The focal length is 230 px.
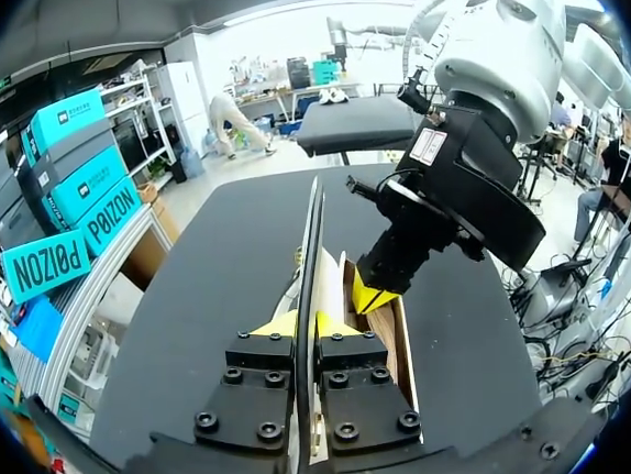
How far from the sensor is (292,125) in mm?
3706

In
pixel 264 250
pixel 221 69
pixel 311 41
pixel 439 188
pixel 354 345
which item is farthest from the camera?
pixel 221 69

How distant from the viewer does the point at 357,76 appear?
3.614 metres

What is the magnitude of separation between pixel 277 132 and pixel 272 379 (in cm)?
442.2

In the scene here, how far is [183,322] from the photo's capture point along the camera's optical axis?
34.9 cm

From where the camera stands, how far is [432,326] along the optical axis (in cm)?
28.7

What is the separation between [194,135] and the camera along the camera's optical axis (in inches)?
132.59

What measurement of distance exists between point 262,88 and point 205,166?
6.746ft

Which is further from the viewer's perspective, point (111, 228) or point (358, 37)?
point (358, 37)

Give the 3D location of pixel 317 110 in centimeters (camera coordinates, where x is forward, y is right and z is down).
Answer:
(154.3, 1.9, -93.3)

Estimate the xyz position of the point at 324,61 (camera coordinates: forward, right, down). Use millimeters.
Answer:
(3406, 208, -3240)

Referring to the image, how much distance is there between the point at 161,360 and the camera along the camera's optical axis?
11.33 inches

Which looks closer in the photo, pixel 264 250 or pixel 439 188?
pixel 439 188

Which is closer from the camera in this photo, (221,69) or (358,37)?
(358,37)

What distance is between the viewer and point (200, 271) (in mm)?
448

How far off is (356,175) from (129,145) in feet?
10.366

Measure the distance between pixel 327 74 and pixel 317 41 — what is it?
797 mm

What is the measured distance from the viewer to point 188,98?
121.34 inches

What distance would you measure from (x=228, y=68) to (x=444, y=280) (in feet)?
17.186

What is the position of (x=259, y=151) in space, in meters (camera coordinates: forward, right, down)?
(3.513, -0.891, -1.386)

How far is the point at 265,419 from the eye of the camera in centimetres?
5.2

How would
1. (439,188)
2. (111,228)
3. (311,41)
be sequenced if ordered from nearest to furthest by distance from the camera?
(439,188)
(111,228)
(311,41)

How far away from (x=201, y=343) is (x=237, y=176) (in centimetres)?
280.8
